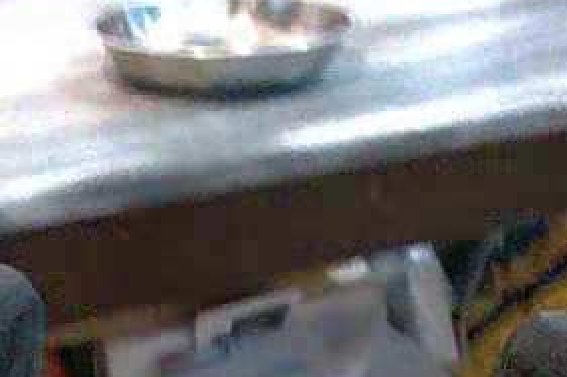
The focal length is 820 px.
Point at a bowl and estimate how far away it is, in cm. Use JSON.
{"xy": [269, 61], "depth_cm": 42.4}
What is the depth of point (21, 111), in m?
0.44
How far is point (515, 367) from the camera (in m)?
0.10
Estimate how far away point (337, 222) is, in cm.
43.6
